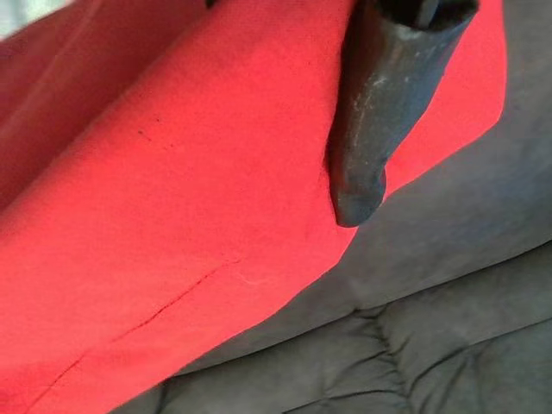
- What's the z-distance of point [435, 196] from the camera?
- Around 47.2 cm.
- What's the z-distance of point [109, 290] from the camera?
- Around 7.5 cm.
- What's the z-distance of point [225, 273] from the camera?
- Around 8.1 cm.
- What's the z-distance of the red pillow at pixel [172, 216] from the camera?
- Around 6.4 cm.
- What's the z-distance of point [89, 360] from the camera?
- Around 9.8 cm.
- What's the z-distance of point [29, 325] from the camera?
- Around 7.9 cm.
